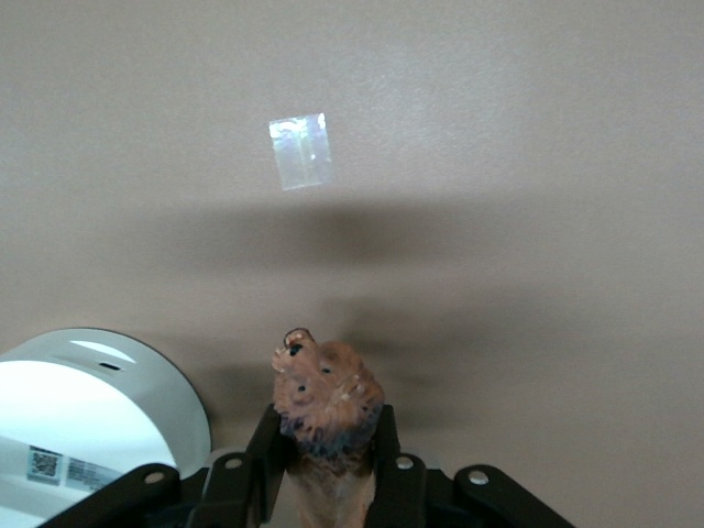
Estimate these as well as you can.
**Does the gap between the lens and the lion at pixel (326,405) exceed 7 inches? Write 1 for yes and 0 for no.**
0

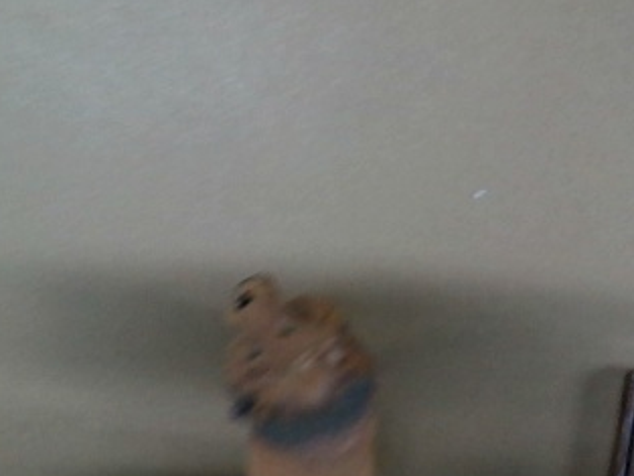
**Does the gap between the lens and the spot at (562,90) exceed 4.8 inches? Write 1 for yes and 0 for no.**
1

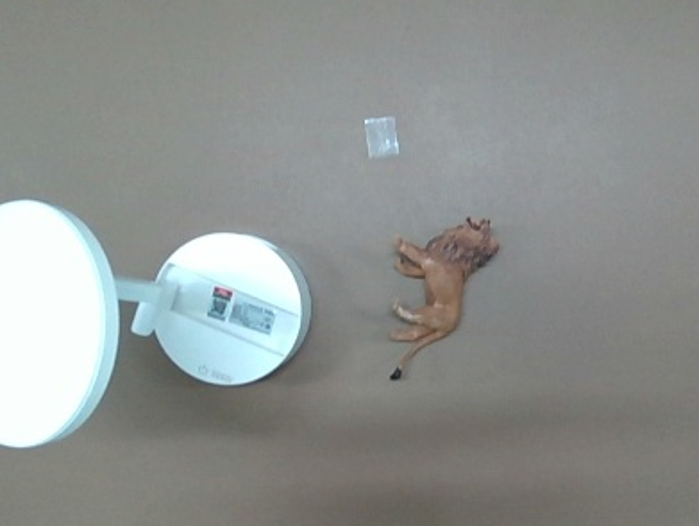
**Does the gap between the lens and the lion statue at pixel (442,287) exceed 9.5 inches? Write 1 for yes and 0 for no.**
1

